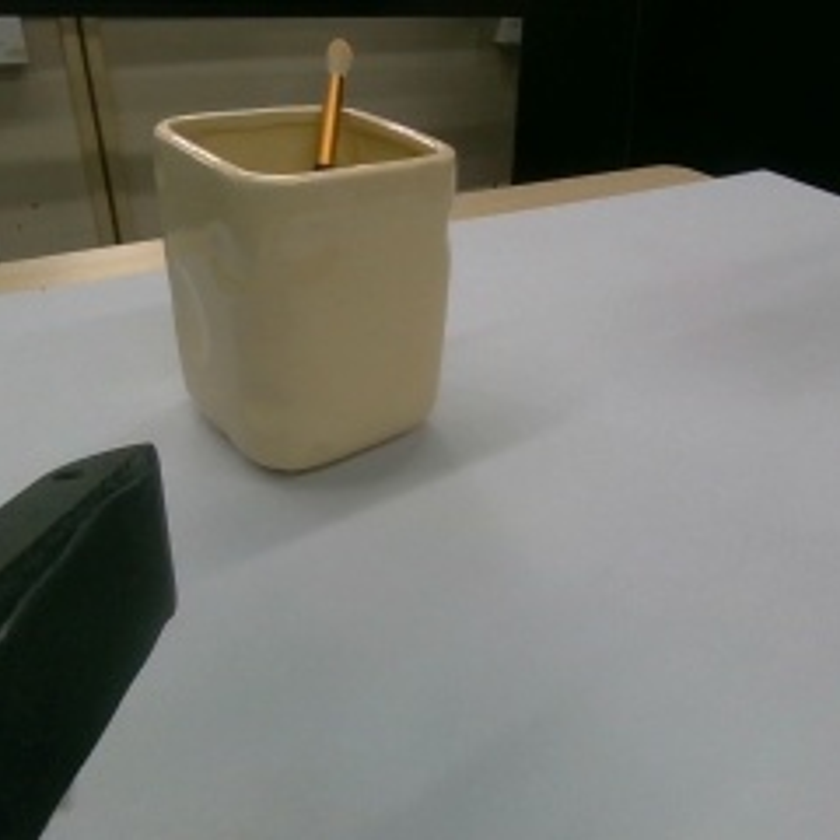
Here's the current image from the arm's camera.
[request] In a Cartesian frame with y pointing up over the image, would subtracting the y of the gold-handled brush at (337, 54) from the y of the cup at (309, 253) give a positive or negative number?
[reply] negative
[request] After turning the picture upside down, would the cup at (309, 253) end up nearer the bottom edge than the gold-handled brush at (337, 54)?
[reply] no
